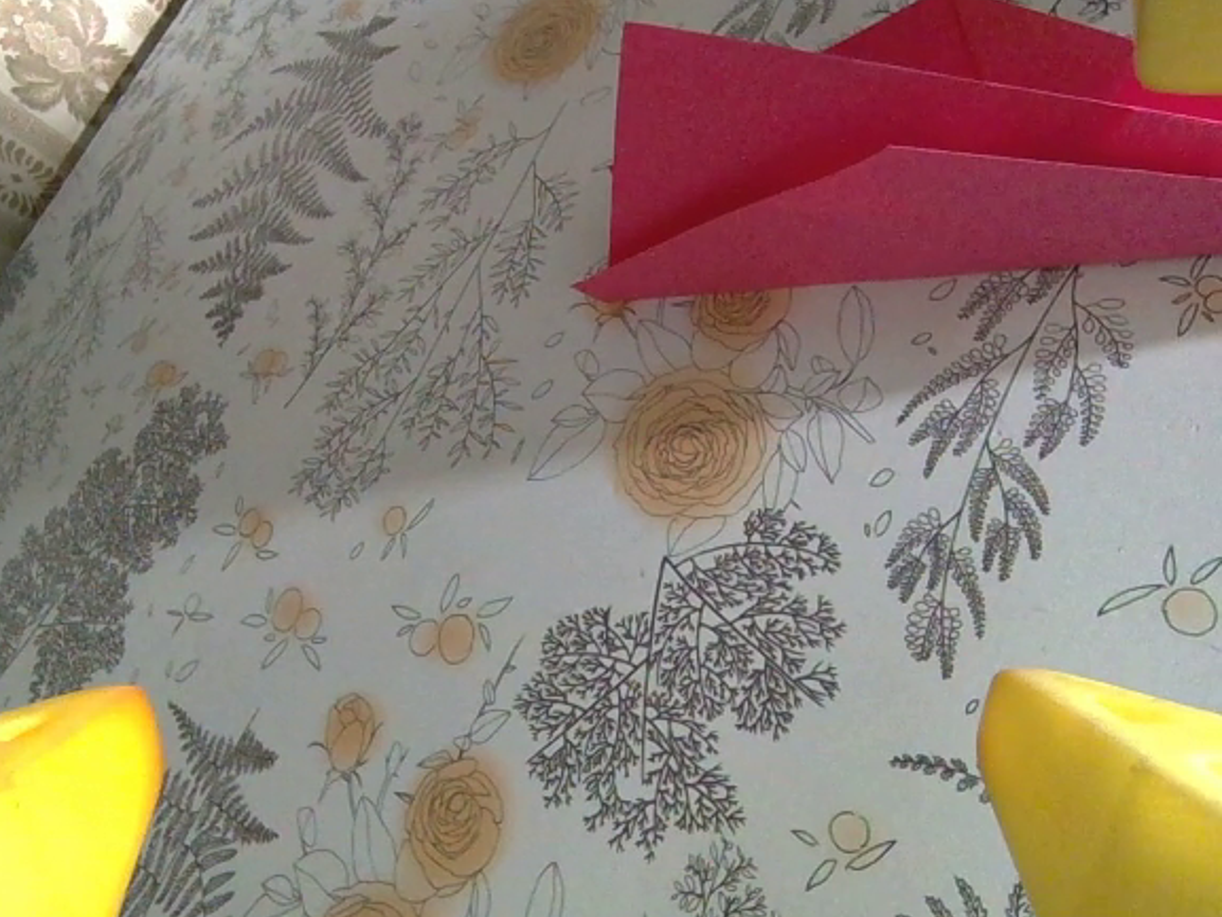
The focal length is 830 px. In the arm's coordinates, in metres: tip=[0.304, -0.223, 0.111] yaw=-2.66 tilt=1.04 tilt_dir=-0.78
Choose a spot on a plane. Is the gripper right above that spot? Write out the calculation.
Plane: at (863, 166)
Where the gripper would land: (782, 785)
Error right in the picture: about 0.045 m
Error up in the picture: about 0.105 m
Picture right, in the arm's axes = (cos(yaw), sin(yaw)) = (cos(-2.66), sin(-2.66)) = (-0.886, -0.463)
Picture up, in the arm's axes = (-sin(yaw), cos(yaw)) = (0.463, -0.886)
Move = error right * picture right + error up * picture up = 0.045 * (-0.886, -0.463) + 0.105 * (0.463, -0.886) = (0.009, -0.114) m
Goal = tip + move = (0.304, -0.223) + (0.009, -0.114) = (0.313, -0.337) m
Length of the move = sqrt(0.009^2 + (-0.114)^2) = 0.114 m
Lined up (within 0.02 m)? 0.114 >= 0.02, so no
